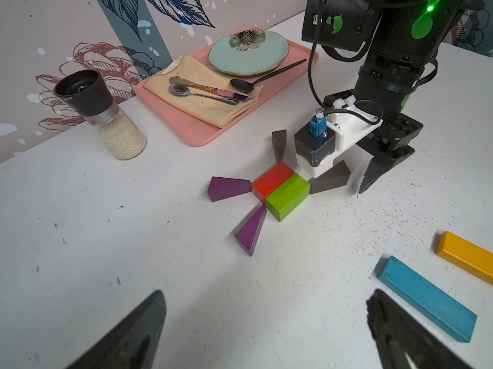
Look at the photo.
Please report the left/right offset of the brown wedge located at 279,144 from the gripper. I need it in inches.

0.9 in right

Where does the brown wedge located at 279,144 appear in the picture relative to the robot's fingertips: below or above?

above

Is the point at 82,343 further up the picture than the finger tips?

no

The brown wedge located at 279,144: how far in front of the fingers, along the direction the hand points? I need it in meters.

0.270 m

